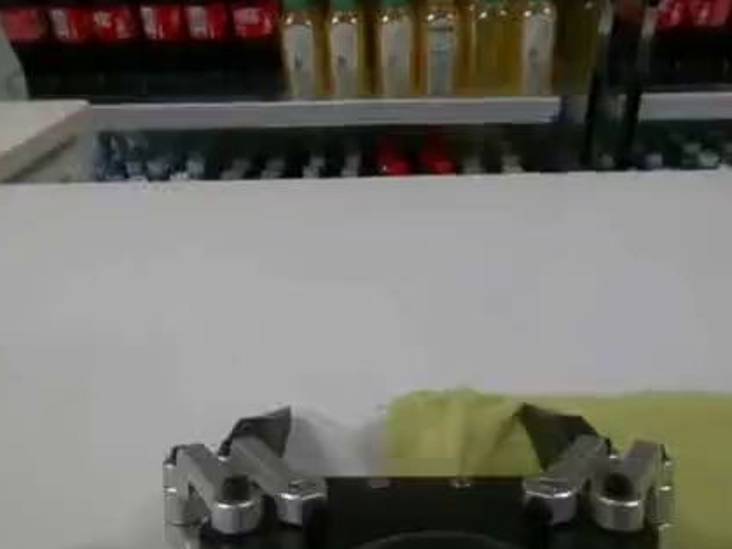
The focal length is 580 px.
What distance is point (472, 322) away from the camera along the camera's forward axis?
27.9cm

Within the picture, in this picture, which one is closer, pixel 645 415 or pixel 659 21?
pixel 645 415

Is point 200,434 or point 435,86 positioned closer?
point 200,434

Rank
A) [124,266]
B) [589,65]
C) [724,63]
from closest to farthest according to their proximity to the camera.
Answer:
[124,266]
[589,65]
[724,63]

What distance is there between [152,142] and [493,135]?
65.6cm

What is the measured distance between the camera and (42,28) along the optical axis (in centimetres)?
87.8

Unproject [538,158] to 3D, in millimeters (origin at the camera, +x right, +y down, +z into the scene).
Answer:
(319, -213, 1058)

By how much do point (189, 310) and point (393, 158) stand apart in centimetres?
76.2

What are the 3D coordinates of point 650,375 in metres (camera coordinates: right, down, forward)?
(0.122, 0.043, 0.243)

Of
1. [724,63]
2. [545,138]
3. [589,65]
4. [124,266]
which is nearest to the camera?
[124,266]

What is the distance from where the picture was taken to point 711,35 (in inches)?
34.39

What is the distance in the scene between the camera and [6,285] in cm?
32.0

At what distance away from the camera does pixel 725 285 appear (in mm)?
301

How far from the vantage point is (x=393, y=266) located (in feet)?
1.078

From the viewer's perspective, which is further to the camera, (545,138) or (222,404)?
(545,138)

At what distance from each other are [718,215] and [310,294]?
0.900 feet

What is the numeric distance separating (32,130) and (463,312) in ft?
1.726

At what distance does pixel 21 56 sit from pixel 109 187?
63.4 cm

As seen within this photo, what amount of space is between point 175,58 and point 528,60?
1.793ft

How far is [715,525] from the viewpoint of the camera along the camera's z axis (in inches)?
7.06

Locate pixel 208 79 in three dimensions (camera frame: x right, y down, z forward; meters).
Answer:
(-0.250, -0.310, 0.923)

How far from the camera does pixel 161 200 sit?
1.379 feet

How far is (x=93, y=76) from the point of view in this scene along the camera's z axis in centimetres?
91.6
